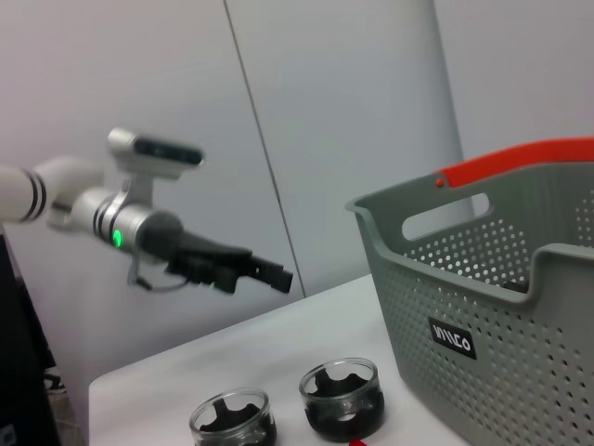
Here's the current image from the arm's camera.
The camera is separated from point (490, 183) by 24.8 inches.
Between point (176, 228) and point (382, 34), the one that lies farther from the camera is point (382, 34).
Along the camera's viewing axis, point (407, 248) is 24.1 inches out.
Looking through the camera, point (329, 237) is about 37.9 inches away.
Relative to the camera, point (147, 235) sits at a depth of 22.5 inches.
